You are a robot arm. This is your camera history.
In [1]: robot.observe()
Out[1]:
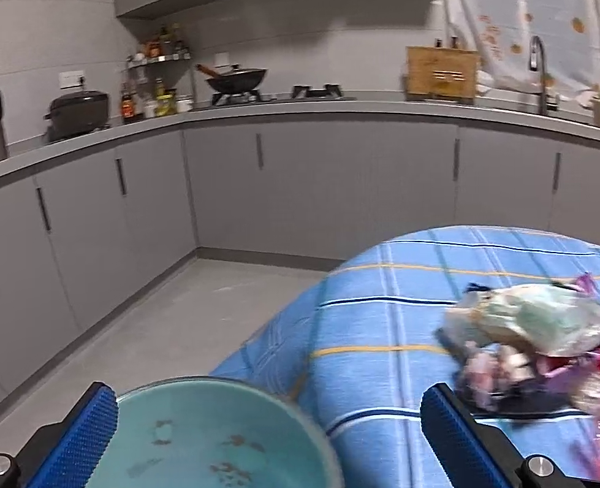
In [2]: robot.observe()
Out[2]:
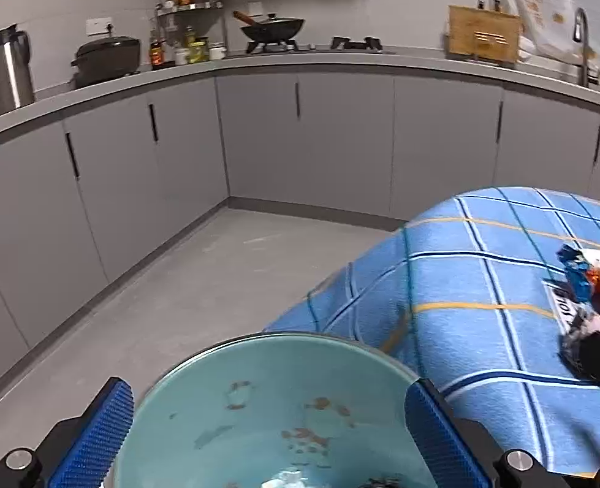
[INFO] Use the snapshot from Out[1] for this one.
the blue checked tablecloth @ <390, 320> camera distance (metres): 0.35
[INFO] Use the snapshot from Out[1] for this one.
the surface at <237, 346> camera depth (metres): 1.31
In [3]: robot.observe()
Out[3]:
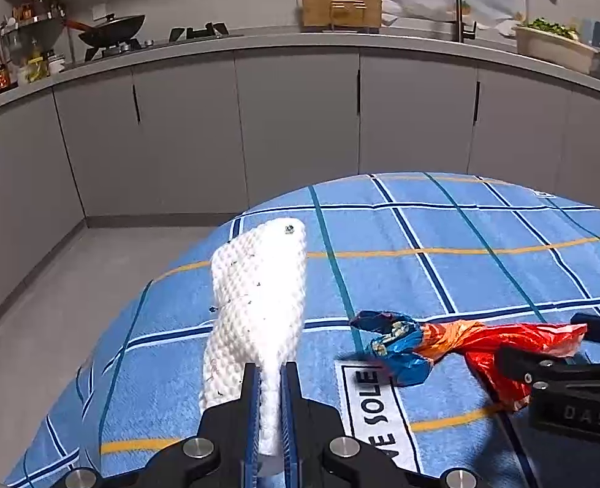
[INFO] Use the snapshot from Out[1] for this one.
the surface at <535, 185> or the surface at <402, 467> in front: surface at <402, 467>
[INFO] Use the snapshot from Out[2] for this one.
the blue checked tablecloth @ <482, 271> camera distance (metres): 0.32
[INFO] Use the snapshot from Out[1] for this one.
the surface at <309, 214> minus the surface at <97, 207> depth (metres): 0.41
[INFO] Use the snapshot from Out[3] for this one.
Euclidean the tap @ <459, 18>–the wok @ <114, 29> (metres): 1.52
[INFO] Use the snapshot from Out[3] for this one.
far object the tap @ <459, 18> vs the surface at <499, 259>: tap @ <459, 18>
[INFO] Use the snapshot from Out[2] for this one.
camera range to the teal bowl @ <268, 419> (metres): 0.32
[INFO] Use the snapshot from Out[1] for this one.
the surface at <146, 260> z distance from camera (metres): 1.57
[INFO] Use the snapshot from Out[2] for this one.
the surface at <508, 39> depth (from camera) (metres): 1.42
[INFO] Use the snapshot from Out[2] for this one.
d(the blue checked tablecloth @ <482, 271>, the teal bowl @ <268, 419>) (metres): 0.24
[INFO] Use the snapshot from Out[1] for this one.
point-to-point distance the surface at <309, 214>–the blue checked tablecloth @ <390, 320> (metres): 1.34
